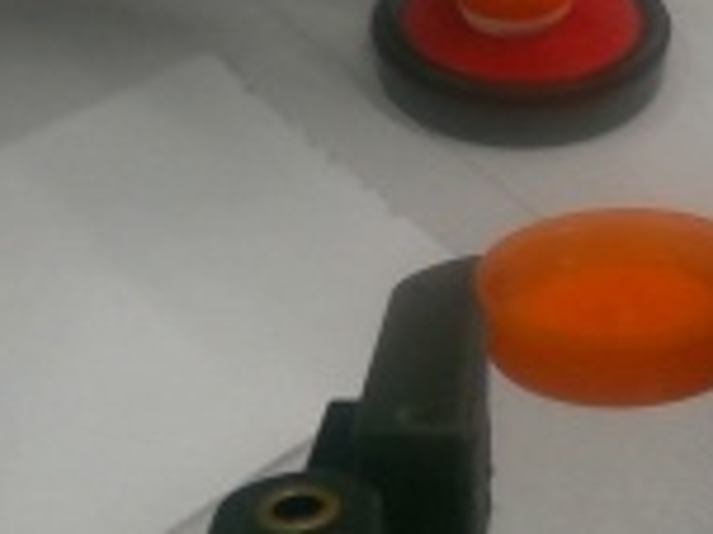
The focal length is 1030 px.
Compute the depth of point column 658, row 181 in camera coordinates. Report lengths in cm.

Roughly 20.9 cm from the viewpoint.

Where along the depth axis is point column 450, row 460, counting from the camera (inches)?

Point column 450, row 460 sits about 2.9 in away.

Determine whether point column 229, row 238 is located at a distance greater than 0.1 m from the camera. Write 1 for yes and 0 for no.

1

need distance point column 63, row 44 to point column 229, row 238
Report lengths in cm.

It comes to 8.5 cm.

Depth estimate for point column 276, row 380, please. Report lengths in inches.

7.2 in, roughly.

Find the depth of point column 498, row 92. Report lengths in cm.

I'd estimate 21.5 cm.

